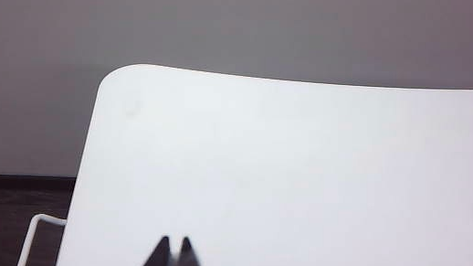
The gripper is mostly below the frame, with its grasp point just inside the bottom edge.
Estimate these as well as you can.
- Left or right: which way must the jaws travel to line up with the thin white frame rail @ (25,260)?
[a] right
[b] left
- b
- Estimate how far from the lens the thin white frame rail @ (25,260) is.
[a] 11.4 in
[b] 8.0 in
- a
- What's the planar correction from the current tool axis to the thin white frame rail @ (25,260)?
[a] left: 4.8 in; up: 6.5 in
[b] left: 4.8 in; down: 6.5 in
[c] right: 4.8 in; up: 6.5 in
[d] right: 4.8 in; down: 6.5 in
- b
